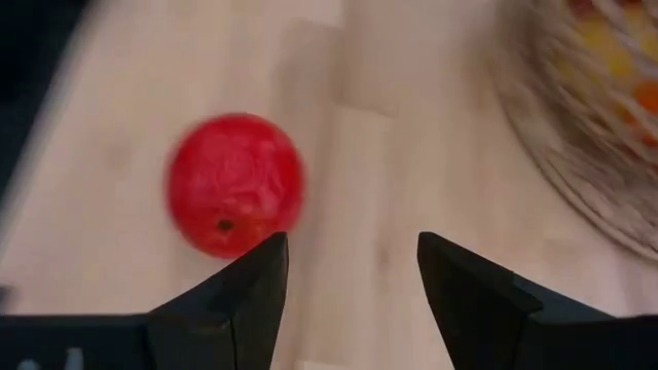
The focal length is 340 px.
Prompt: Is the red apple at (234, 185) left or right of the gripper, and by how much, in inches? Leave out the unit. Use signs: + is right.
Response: -2.2

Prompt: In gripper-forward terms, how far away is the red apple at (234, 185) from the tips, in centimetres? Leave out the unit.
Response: 5.3

